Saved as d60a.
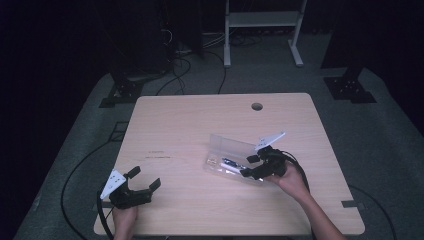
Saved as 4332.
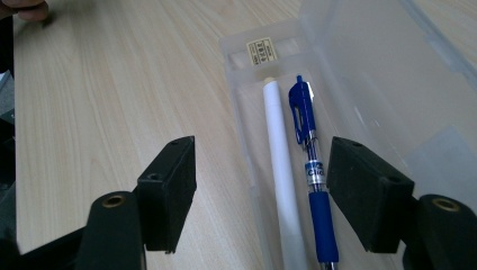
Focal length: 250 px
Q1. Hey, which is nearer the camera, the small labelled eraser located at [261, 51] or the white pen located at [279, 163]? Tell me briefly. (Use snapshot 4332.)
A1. The white pen.

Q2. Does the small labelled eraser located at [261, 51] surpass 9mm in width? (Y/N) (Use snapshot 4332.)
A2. Y.

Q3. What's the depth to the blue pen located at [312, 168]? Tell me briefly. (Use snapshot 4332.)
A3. Roughly 155mm.

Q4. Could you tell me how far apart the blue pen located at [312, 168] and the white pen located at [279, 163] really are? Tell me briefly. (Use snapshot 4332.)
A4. approx 21mm

